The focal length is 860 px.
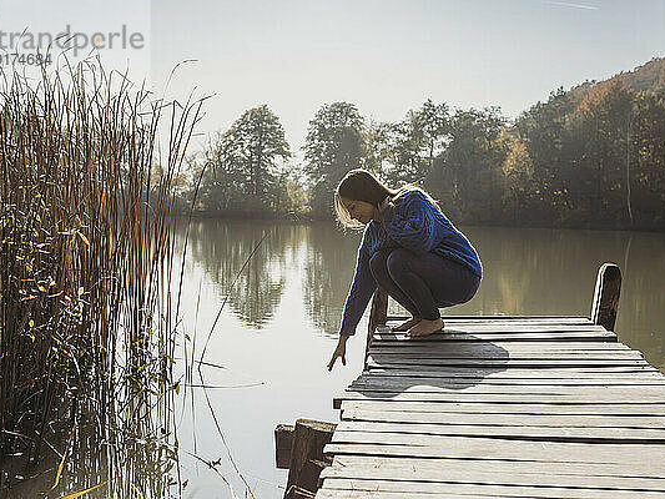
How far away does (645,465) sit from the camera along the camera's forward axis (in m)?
1.82

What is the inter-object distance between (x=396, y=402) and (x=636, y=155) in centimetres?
2117

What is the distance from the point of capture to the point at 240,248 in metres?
12.8

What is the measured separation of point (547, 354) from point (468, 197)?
66.4 ft

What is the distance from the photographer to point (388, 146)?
78.4ft

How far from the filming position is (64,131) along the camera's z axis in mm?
2903

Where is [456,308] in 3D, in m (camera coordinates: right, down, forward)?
(1.07, 0.51, 7.42)

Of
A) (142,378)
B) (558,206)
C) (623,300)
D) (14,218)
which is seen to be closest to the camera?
(14,218)

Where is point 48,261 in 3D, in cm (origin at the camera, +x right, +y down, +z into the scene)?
(-92, 4, 280)

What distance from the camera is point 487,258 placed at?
40.3 feet

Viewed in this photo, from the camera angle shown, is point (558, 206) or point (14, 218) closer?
point (14, 218)

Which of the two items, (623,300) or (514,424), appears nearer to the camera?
(514,424)

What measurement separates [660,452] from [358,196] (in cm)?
155

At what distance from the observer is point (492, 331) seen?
3389mm

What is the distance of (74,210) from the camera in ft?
9.39

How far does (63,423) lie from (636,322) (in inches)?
199

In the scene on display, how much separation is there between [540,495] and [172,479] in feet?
5.57

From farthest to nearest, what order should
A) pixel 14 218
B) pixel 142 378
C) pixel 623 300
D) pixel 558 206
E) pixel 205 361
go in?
1. pixel 558 206
2. pixel 623 300
3. pixel 205 361
4. pixel 142 378
5. pixel 14 218

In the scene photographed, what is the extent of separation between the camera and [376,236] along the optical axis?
3.25 metres

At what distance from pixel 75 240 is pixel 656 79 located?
24.7 meters

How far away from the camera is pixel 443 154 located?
23391 millimetres

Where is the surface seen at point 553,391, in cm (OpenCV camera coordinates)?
(63, 40, 243)

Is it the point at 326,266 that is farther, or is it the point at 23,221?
the point at 326,266
